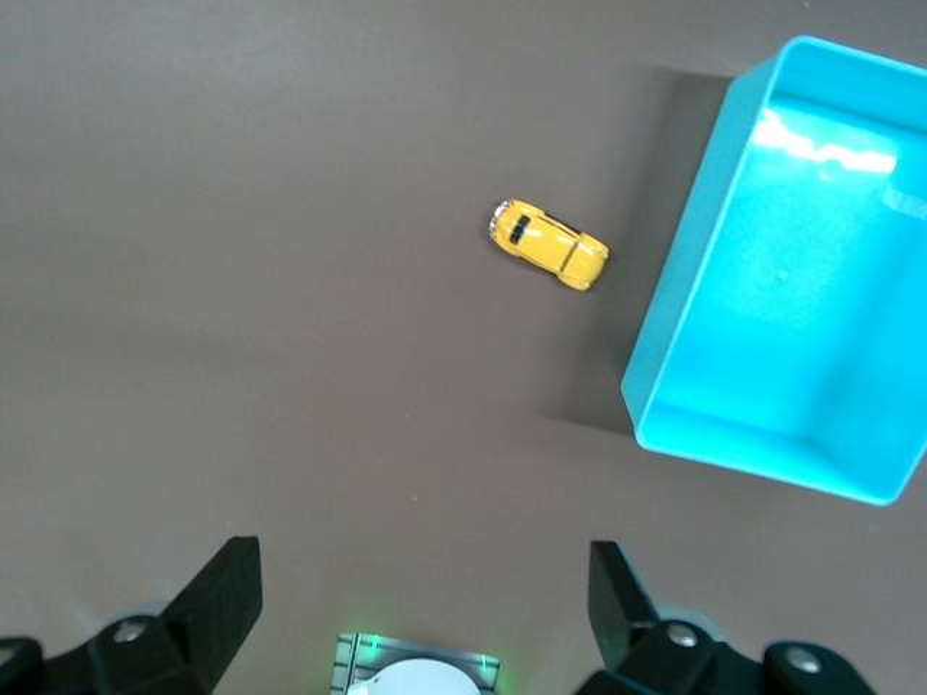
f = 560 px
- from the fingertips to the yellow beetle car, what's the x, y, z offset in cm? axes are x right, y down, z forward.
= (8.4, -15.3, 33.0)
